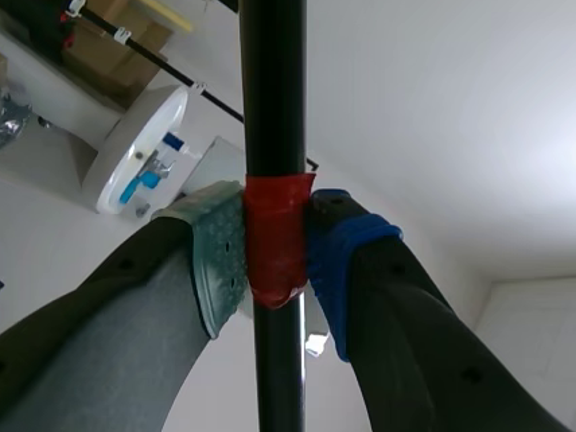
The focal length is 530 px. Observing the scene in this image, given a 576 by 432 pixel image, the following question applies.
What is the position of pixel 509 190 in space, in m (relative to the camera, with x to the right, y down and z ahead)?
(0.902, -0.104, 2.080)

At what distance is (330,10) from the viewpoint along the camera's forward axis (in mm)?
1718

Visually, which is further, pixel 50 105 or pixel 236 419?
pixel 236 419

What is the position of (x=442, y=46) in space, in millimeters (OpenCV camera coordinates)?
(486, -535, 1605)

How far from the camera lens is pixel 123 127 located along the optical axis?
6.488 ft

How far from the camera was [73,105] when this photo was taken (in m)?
2.03

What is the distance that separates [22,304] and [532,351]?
2193 millimetres

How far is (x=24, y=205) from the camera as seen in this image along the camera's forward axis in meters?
2.17

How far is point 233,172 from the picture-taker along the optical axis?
2.52 metres

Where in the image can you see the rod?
(268,31)

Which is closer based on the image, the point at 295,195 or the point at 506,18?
the point at 295,195

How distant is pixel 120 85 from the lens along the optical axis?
2.19m

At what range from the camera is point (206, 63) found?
240.2 centimetres

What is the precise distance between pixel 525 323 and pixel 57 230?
7.080 feet

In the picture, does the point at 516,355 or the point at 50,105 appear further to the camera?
the point at 516,355

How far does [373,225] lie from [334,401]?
261.5 cm

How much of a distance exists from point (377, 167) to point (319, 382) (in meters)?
1.06

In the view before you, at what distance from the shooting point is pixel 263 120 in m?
0.11
